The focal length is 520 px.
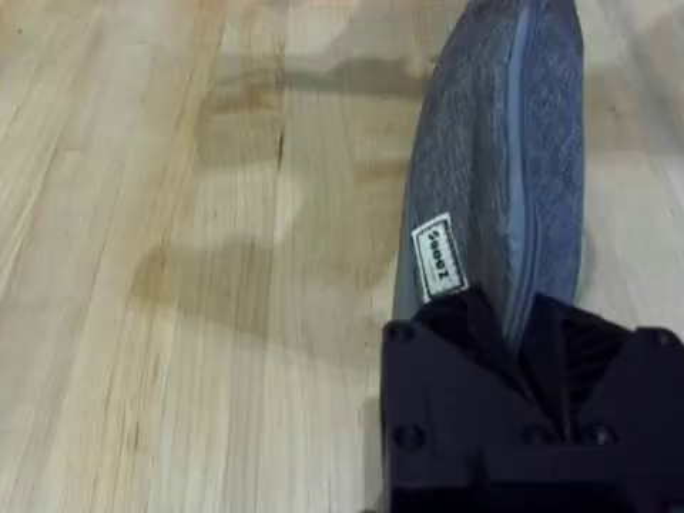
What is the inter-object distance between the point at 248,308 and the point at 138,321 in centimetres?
5.4

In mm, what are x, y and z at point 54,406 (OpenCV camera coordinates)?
(-130, 68, 243)

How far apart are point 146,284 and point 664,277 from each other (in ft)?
0.878

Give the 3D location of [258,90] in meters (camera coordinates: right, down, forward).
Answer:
(-0.054, -0.109, 0.346)

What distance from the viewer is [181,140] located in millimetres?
325

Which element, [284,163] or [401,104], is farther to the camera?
[401,104]

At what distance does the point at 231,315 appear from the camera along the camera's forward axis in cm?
26.2

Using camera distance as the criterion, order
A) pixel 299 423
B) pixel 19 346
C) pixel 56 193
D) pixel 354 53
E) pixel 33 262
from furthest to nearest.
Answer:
pixel 354 53
pixel 56 193
pixel 33 262
pixel 19 346
pixel 299 423

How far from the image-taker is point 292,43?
369mm

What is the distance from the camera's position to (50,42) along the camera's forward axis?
38.2 centimetres

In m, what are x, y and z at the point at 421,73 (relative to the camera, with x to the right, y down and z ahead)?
(0.053, -0.123, 0.346)

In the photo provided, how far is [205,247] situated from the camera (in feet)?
0.930

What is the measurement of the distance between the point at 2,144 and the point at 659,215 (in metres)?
0.390

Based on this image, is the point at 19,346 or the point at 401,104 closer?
the point at 19,346

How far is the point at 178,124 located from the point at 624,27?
316 millimetres

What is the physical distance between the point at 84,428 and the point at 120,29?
28.6cm

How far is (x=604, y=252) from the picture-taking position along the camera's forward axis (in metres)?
0.268

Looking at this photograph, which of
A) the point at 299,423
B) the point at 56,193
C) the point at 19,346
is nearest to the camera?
the point at 299,423

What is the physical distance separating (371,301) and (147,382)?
0.112 metres

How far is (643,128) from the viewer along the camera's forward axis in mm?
311

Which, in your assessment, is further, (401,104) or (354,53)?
(354,53)

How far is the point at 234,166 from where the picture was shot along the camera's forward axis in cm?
31.3

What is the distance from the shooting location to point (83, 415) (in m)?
0.240
